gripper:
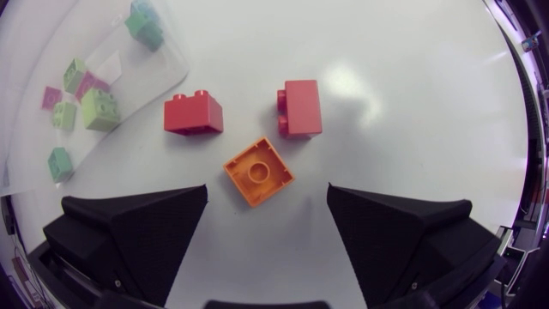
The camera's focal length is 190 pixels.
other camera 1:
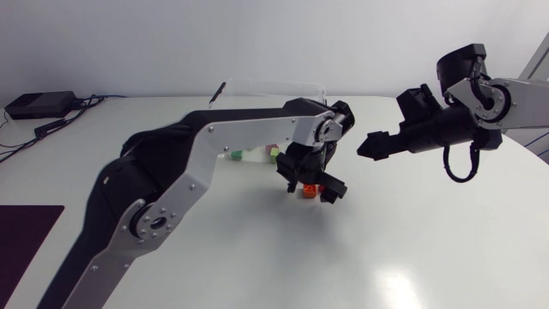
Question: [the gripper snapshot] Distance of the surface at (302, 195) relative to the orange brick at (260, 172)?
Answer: Around 39 millimeters.

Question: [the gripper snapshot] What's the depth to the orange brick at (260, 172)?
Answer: 118 millimeters or so.

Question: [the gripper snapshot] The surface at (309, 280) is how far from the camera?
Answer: Around 126 millimeters.

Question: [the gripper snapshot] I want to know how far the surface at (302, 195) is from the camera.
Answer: The surface at (302, 195) sits about 133 millimeters away.

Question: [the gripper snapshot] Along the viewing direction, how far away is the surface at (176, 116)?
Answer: It's roughly 110 millimeters from the lens.

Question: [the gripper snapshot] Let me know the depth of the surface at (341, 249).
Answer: Approximately 127 millimeters.

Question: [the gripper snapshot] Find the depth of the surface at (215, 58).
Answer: 145 millimeters from the camera.

